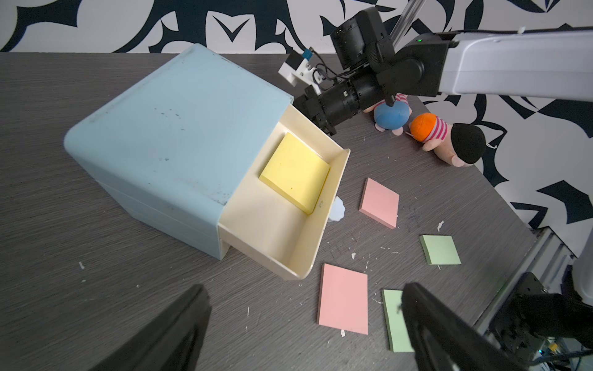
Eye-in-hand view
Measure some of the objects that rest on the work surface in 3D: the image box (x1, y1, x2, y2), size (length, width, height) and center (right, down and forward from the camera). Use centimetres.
light blue drawer box: [64, 44, 350, 279], [22.0, 17.7, 16.9], [-7.2, -0.2, 26.9] cm

